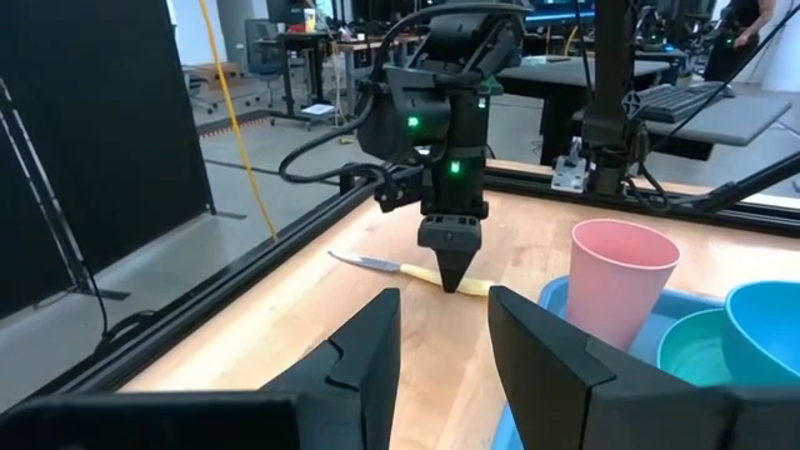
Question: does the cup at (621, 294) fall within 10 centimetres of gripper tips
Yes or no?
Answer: No.

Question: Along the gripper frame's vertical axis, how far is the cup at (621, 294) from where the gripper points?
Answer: 10.5 centimetres down.

